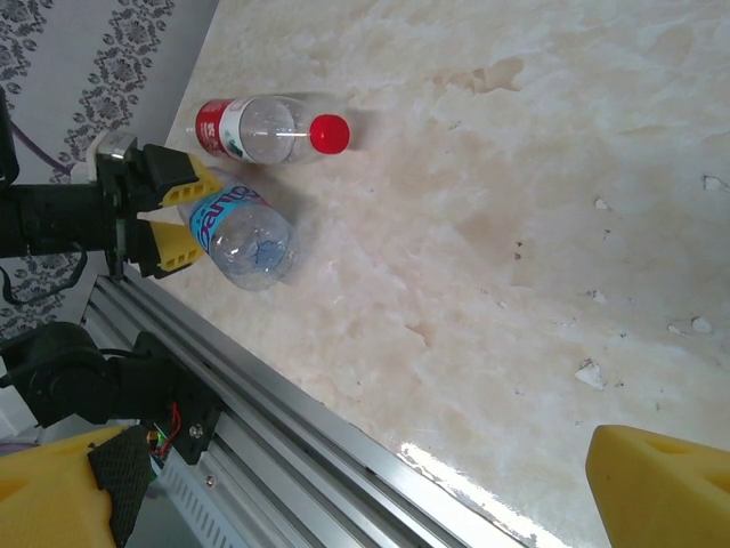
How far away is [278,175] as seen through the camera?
46.1 cm

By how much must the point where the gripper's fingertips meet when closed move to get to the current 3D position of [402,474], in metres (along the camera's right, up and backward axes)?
(0.024, -0.095, -0.205)

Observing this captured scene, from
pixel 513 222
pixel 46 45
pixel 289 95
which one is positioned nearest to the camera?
pixel 513 222

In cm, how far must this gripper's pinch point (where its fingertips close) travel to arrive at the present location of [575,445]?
19.0

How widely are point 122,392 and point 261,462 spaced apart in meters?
0.160

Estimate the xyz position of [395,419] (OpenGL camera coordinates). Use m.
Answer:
(0.021, -0.097, -0.311)

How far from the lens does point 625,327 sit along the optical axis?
236mm

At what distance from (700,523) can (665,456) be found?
0.48 inches

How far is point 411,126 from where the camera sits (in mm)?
363

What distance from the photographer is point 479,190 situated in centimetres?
31.0

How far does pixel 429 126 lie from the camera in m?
0.352

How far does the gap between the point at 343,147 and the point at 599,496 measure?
1.086 ft

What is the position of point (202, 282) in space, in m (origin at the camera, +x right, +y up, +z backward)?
(-0.184, -0.004, -0.506)

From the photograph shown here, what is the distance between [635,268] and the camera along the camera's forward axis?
23.9 cm

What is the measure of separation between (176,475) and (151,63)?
0.588 meters

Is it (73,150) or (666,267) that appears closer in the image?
(666,267)

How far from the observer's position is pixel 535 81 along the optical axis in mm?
301

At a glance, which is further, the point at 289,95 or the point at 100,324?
the point at 100,324

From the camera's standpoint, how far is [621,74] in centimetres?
26.7

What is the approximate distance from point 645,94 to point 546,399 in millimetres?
184

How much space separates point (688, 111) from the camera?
0.240 metres

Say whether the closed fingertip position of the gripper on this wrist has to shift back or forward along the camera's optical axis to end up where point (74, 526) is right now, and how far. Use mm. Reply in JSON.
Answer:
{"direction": "back", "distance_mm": 22}

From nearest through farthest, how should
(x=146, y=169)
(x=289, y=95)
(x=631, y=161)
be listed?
1. (x=631, y=161)
2. (x=146, y=169)
3. (x=289, y=95)

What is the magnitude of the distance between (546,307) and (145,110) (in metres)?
0.675

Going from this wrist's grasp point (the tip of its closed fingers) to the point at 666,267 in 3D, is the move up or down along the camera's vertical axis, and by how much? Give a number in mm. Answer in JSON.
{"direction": "up", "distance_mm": 41}

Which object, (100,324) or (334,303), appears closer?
(334,303)

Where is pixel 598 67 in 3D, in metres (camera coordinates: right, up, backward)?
(0.145, 0.131, -0.277)
